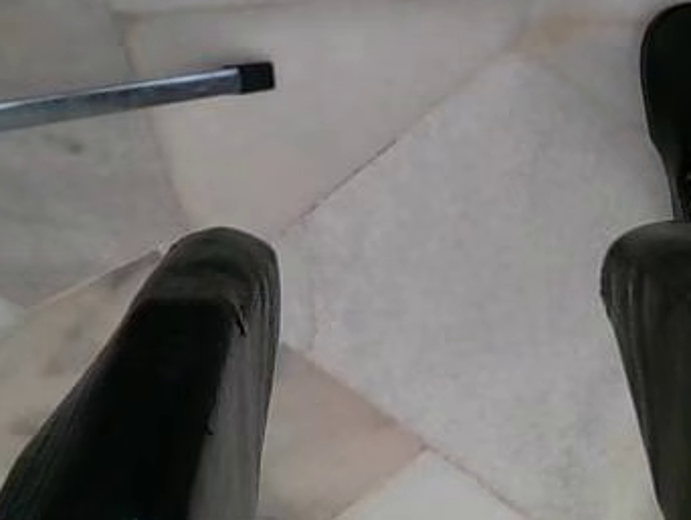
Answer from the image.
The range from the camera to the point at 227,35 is 649 millimetres.
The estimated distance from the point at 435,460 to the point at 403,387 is 73 millimetres.
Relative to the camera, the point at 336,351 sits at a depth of 715 millimetres.
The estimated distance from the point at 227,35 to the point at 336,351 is 279 millimetres.
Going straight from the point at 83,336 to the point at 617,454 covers 485 millimetres.
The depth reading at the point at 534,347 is 672 millimetres.
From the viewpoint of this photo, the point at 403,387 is 711 millimetres away.
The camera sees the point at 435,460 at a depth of 725 millimetres.
